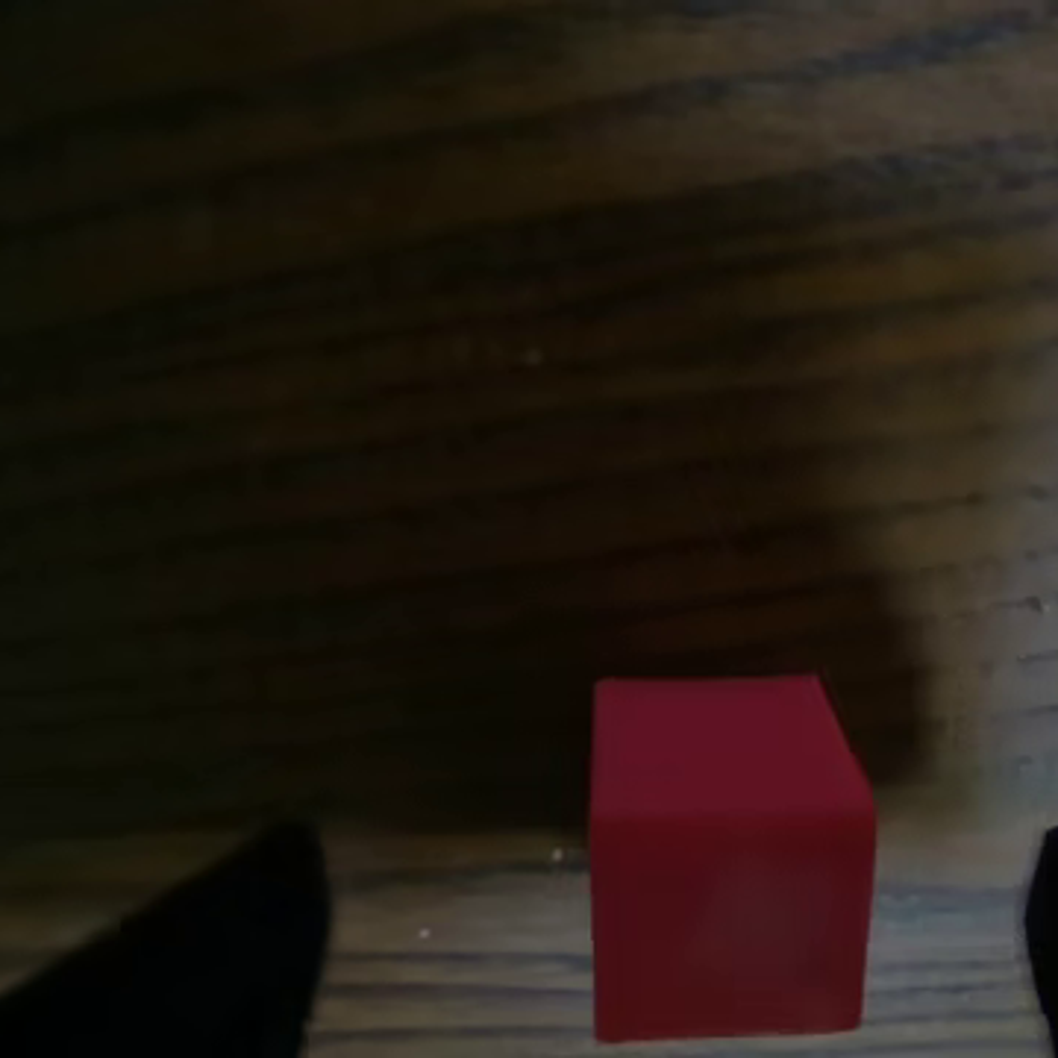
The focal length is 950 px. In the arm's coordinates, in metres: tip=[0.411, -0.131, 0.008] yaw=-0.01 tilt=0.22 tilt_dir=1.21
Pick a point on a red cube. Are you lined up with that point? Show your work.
Red cube: pixel (733, 803)
Where the gripper would land: (668, 882)
Error right in the image ≈ 0.004 m
Error up in the image ≈ 0.015 m
Image right, in the arm's axes = (cos(yaw), sin(yaw)) = (cos(-0.01), sin(-0.01)) = (1.000, -0.010)
Image up, in the arm's axes = (-sin(yaw), cos(yaw)) = (0.010, 1.000)
Move = error right · image right + error up · image up = 0.004 · (1.000, -0.010) + 0.015 · (0.010, 1.000) = (0.004, 0.015) m
Target = tip + move = (0.411, -0.131) + (0.004, 0.015) = (0.415, -0.116) m
Length of the move = √(0.004² + 0.015²) = 0.016 m
Lined up (within 0.02 m)? 0.016 < 0.02, so yes
